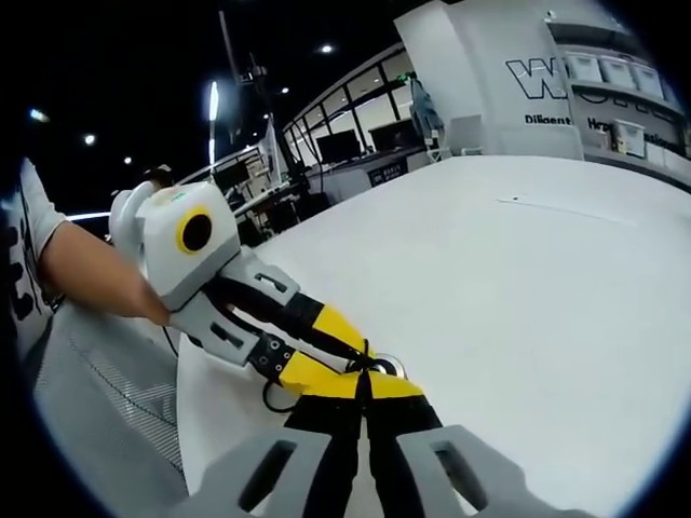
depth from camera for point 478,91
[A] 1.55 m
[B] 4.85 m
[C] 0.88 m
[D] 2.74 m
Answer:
A
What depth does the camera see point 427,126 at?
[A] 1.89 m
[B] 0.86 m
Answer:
A
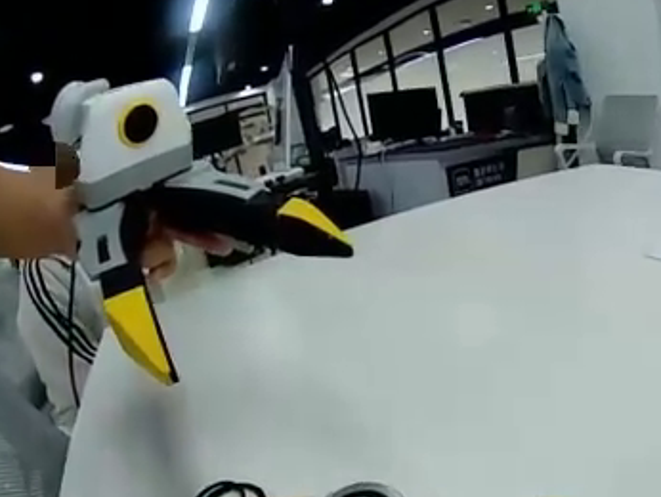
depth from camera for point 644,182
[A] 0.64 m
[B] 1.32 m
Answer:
A
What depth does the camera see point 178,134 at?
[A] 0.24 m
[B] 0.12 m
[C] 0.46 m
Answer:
A
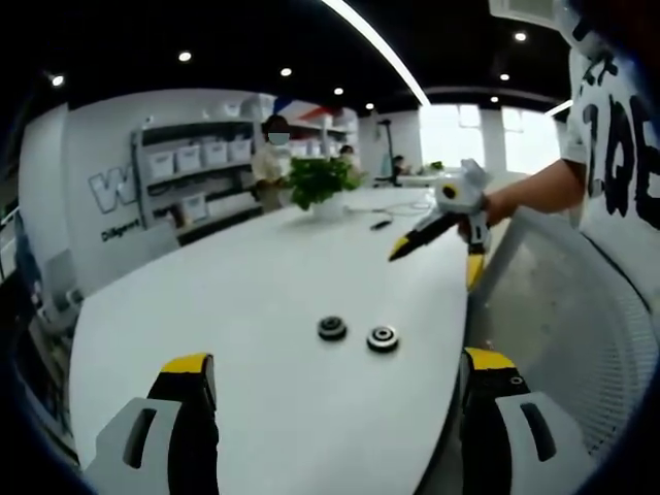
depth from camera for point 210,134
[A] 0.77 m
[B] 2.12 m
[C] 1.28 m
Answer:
B
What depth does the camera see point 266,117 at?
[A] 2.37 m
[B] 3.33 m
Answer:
A
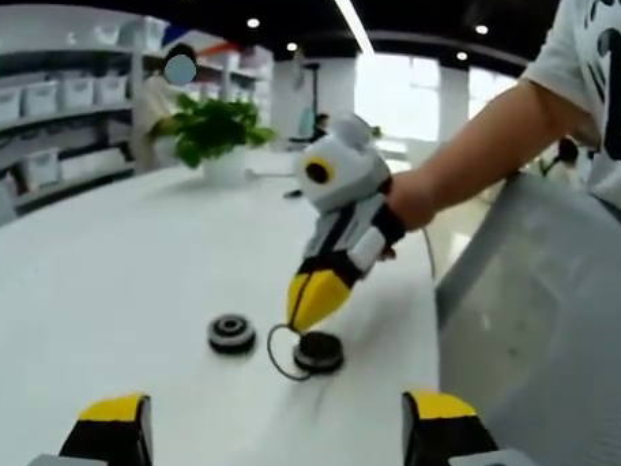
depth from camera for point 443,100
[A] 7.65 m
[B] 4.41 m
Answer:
B
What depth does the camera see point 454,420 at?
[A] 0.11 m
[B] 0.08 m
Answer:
B
